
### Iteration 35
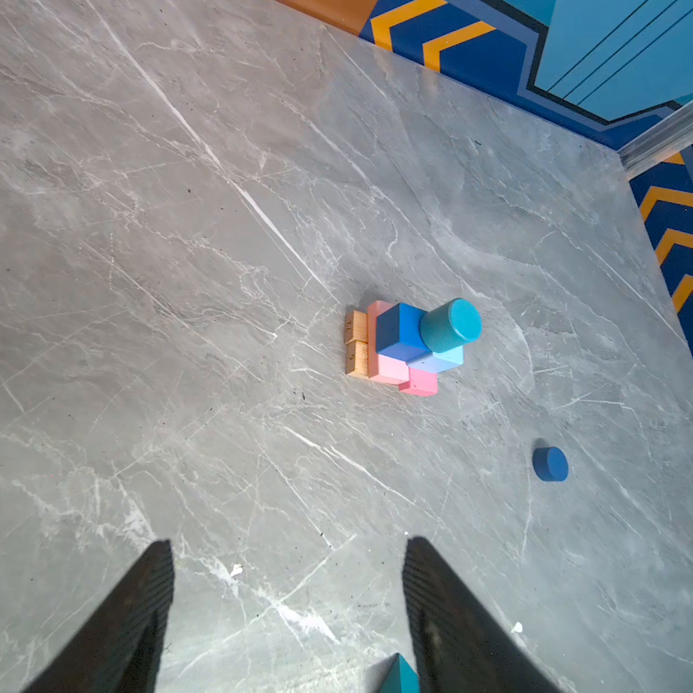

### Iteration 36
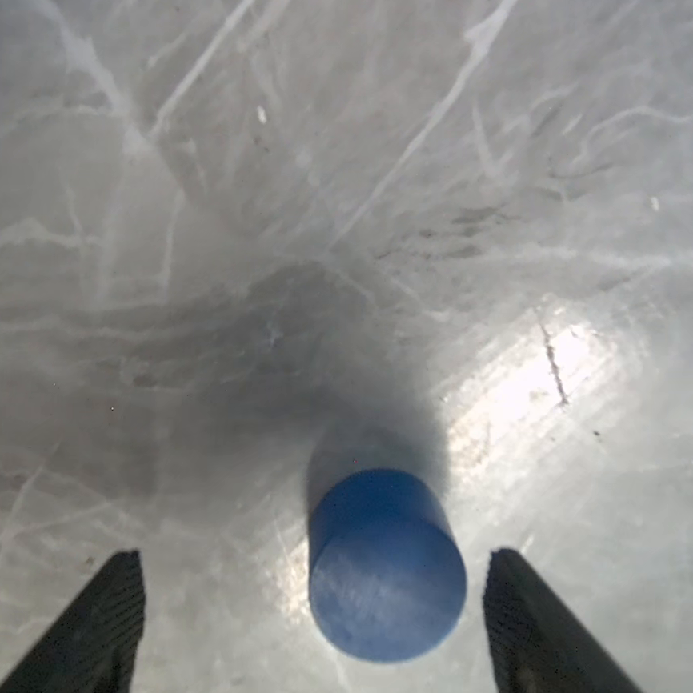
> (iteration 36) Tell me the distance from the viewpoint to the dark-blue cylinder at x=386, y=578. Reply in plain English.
Maybe 10 cm.
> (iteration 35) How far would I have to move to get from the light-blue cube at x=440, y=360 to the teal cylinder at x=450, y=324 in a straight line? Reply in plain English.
Roughly 4 cm in a straight line.
